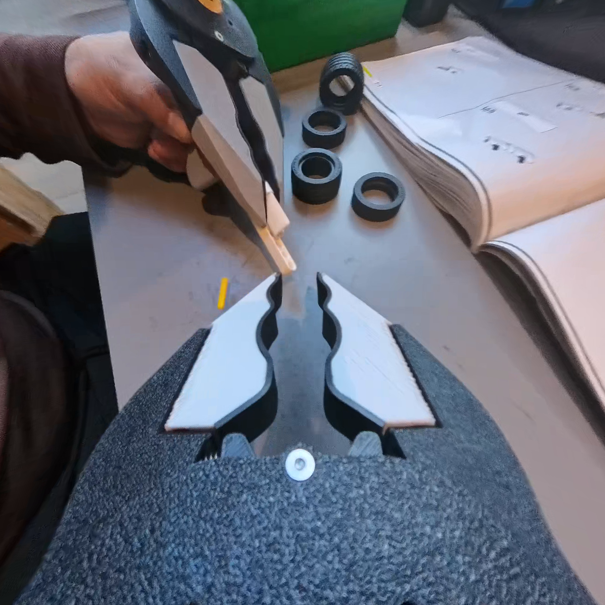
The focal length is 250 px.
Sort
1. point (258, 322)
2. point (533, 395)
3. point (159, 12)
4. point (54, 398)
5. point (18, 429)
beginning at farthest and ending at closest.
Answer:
point (54, 398) → point (18, 429) → point (533, 395) → point (159, 12) → point (258, 322)

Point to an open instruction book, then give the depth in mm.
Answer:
[491, 131], 207 mm

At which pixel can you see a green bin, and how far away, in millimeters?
(320, 29), 280 millimeters

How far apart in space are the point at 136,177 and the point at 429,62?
1.095 feet

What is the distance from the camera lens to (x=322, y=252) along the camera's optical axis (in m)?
0.204

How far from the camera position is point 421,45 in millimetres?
317

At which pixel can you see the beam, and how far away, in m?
(281, 253), 0.163 m

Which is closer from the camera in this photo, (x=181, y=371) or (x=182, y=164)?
(x=181, y=371)

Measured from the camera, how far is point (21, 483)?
7.71 inches

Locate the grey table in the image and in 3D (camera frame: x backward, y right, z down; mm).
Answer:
(157, 249), at (-207, -118, -43)

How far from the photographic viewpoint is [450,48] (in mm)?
303

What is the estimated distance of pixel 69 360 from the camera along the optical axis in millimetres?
256

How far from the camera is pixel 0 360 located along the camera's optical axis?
0.198 metres

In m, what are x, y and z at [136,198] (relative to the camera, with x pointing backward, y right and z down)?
(-0.227, -0.149, -0.093)

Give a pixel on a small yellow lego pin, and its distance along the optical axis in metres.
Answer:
(222, 293), 0.189 metres

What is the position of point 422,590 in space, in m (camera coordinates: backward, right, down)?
(-0.037, 0.018, 0.042)

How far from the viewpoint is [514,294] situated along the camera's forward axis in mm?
188

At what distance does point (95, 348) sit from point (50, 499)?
5.04 inches

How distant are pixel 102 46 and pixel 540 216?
0.328m

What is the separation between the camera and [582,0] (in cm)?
24.4

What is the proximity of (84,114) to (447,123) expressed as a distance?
292mm

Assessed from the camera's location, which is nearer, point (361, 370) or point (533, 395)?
point (361, 370)
